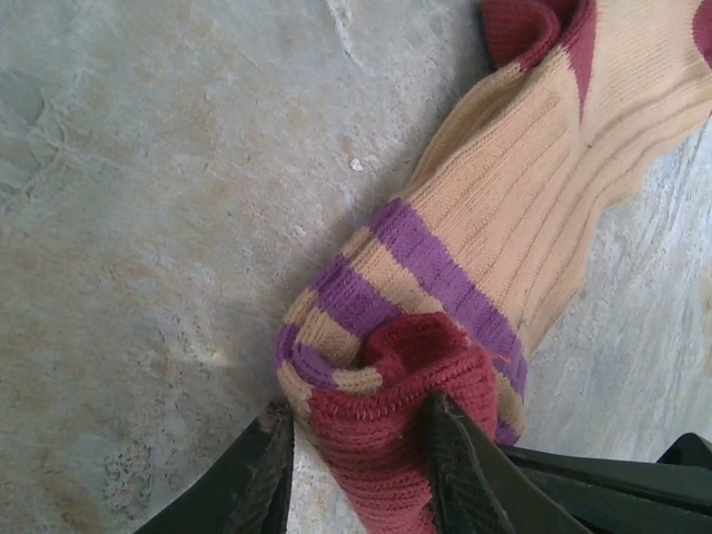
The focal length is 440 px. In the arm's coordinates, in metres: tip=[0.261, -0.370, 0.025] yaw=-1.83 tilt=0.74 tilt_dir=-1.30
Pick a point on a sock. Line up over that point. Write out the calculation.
Sock: at (554, 138)
Where the gripper would land: (360, 419)
Offset right in the image ≈ 0.076 m
Offset up in the image ≈ 0.067 m
Image right, in the arm's axes = (cos(yaw), sin(yaw)) = (cos(-1.83), sin(-1.83)) = (-0.256, -0.967)
Image up, in the arm's axes = (-sin(yaw), cos(yaw)) = (0.967, -0.256)
Move = offset right × image right + offset up × image up = 0.076 × (-0.256, -0.967) + 0.067 × (0.967, -0.256) = (0.045, -0.091) m
Target = tip + move = (0.261, -0.370) + (0.045, -0.091) = (0.306, -0.461) m
Distance to move = √(0.045² + (-0.091)²) = 0.102 m
Lined up before the move (within 0.02 m)? 0.102 ≥ 0.02, so no
